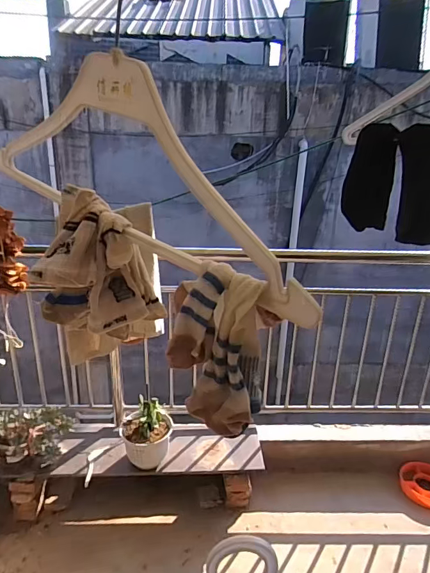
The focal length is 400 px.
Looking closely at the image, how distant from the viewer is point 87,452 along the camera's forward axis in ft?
6.184

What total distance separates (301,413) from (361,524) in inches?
21.84

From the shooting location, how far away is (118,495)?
6.552ft

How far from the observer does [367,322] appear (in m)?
1.915

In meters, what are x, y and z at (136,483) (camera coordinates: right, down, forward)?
(-0.404, 1.012, 2.043)

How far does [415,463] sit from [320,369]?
712 millimetres

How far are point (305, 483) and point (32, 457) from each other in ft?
4.602

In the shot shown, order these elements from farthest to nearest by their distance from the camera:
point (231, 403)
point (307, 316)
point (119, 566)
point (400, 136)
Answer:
point (119, 566), point (400, 136), point (231, 403), point (307, 316)

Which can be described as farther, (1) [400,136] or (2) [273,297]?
(1) [400,136]

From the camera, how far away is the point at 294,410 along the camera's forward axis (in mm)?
2094

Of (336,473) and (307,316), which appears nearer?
(307,316)

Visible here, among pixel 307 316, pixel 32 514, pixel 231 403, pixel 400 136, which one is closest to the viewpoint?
pixel 307 316

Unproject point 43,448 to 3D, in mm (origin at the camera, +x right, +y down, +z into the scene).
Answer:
(-784, 739, 1809)

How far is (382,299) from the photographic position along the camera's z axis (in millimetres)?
1895

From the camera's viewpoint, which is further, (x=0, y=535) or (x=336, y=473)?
(x=336, y=473)

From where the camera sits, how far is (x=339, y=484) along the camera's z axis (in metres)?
2.149

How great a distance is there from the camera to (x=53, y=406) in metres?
2.015

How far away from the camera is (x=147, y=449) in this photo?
5.873 feet

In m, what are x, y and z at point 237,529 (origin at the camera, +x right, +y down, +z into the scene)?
(0.104, 1.107, 1.806)

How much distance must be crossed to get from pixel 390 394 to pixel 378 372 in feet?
0.552

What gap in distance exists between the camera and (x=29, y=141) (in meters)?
0.381

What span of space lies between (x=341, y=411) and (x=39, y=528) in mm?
1596

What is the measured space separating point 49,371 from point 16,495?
22.67 inches
